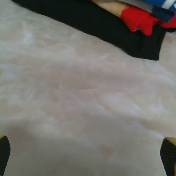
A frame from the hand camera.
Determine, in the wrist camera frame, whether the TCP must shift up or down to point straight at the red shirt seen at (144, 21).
up
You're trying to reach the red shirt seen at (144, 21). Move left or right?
right
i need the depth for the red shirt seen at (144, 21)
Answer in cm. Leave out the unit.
18.1
